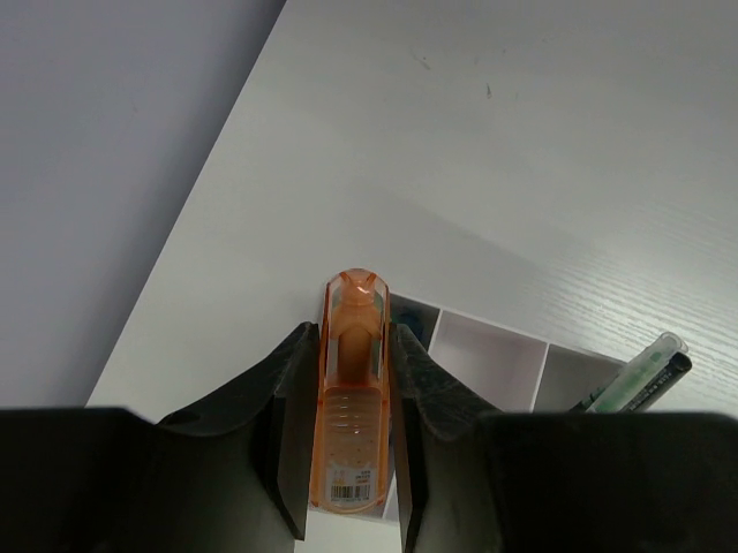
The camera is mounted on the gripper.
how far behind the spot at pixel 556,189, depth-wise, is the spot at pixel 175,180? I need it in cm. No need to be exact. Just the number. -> 6
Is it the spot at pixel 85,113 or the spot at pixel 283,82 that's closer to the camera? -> spot at pixel 85,113
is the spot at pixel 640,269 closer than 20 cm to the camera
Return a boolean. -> False
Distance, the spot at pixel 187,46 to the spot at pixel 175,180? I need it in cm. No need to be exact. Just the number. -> 10
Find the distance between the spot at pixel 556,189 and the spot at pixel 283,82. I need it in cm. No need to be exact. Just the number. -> 22
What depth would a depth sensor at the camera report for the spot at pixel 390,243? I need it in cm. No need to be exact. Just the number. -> 31
